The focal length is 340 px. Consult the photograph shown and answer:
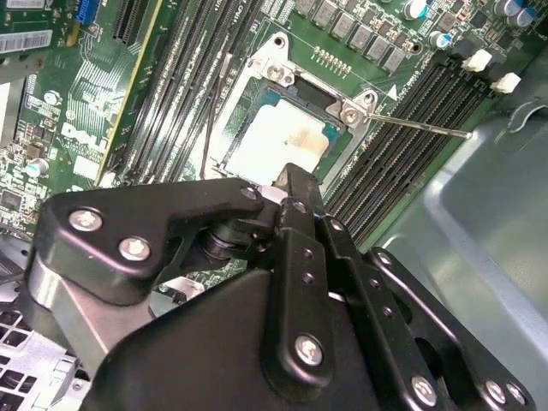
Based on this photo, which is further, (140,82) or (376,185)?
(376,185)

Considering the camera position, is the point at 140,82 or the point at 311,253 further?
the point at 140,82

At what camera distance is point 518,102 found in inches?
6.88

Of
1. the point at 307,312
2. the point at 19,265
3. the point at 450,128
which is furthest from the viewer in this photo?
the point at 19,265

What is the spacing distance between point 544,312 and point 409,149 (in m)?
0.103

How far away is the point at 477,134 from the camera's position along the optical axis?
0.193 meters

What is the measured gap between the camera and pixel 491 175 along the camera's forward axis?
17.4 centimetres

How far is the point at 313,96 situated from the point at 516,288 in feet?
0.422

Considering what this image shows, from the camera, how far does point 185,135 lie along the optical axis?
0.191 metres

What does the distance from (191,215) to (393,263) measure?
7.2cm

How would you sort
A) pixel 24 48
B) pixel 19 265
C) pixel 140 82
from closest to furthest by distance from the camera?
pixel 24 48 < pixel 140 82 < pixel 19 265

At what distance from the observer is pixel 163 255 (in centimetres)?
7.2

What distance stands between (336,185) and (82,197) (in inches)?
6.23

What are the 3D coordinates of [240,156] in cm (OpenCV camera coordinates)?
(-1.8, -2.7, 19.2)

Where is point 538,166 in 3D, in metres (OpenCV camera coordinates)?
(0.121, -0.017, 0.152)

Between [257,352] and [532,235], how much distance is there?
136 mm

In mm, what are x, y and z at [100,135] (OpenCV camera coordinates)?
(-98, -39, 192)

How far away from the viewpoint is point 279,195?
0.137 m

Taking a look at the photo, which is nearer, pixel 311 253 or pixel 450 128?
pixel 311 253

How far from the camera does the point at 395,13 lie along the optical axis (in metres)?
0.164

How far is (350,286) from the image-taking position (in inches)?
3.73

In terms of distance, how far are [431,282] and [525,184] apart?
0.208ft

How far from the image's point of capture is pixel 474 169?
0.187 metres
